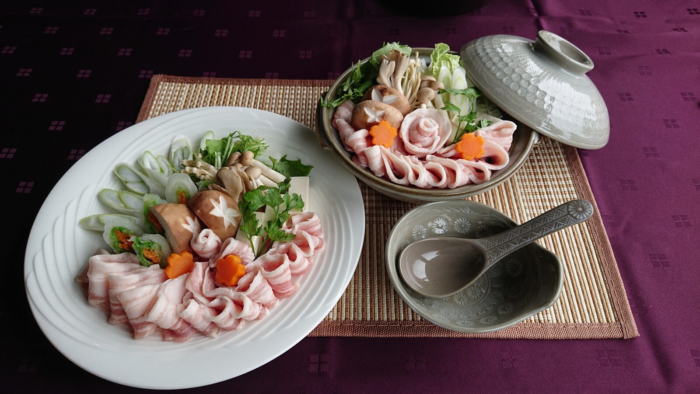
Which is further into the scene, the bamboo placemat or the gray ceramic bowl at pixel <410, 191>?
It would be the bamboo placemat.

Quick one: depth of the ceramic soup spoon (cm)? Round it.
The ceramic soup spoon sits about 41cm away.

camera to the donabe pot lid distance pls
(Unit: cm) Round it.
That's 44cm.

